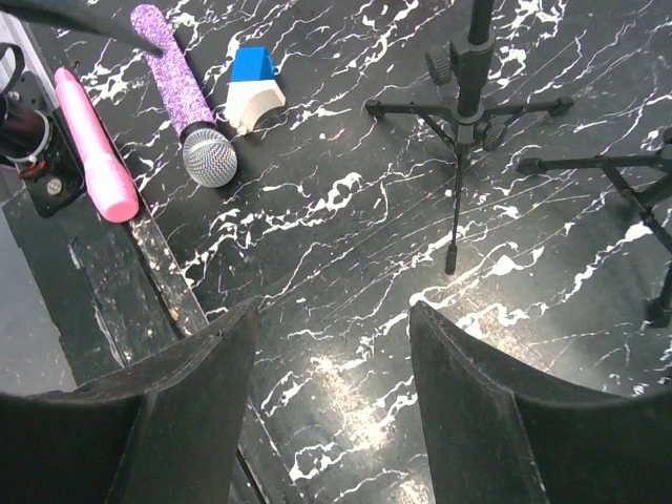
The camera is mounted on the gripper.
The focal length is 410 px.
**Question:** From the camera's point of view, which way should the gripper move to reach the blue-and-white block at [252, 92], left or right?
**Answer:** Left

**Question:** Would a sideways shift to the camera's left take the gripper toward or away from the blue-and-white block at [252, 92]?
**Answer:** Toward

